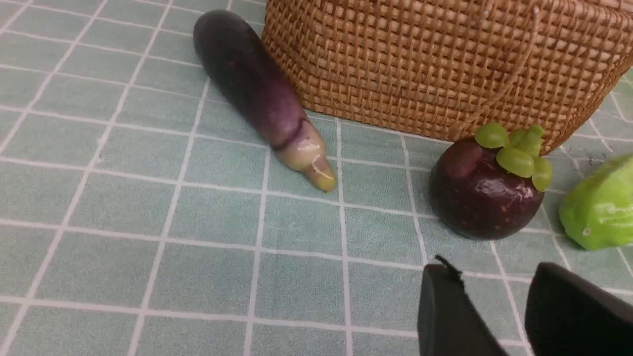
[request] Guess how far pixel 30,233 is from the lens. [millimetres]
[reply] 216 mm
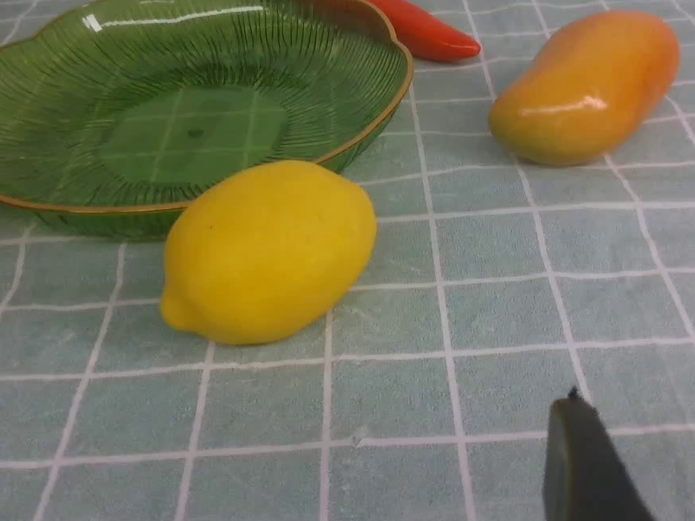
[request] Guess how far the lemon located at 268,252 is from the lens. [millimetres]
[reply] 254 mm
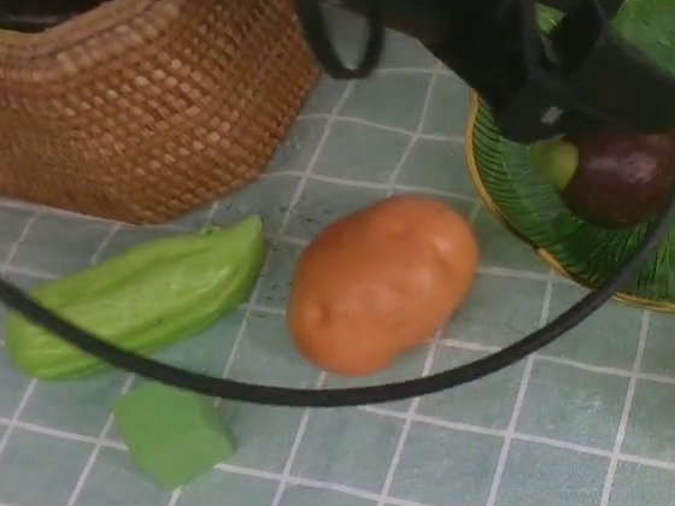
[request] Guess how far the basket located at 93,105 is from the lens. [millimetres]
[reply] 518 mm
